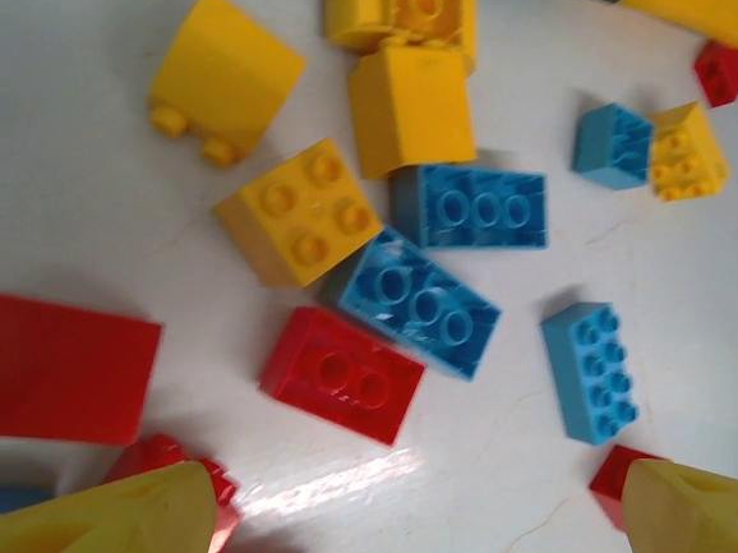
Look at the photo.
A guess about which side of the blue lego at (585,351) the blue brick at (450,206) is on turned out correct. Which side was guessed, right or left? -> left
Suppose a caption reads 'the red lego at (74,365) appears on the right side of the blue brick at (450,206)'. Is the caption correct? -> no
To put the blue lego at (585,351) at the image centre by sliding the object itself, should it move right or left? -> left
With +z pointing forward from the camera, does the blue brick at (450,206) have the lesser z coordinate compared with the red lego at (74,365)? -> no
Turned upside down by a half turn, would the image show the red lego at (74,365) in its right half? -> yes
